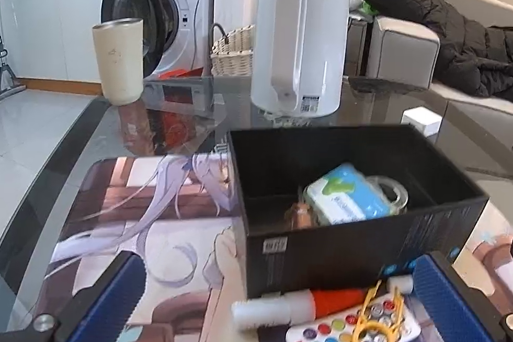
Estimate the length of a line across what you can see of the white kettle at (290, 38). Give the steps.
True size ≈ 13.3 cm
Edge pixels: (254, 35), (346, 43)
Size in the image = √((346 − 254)² + (43 − 35)²) = 92 px
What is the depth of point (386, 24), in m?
0.923
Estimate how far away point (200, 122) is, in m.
0.428
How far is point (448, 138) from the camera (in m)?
0.449
